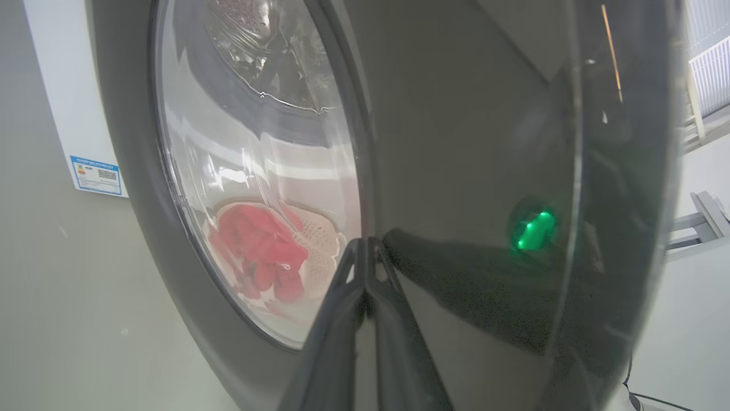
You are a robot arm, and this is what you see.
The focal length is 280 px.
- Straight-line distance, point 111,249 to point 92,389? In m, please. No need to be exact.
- 0.25 m
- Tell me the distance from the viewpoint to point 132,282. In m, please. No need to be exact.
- 0.53 m
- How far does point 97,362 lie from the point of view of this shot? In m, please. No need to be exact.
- 0.44 m
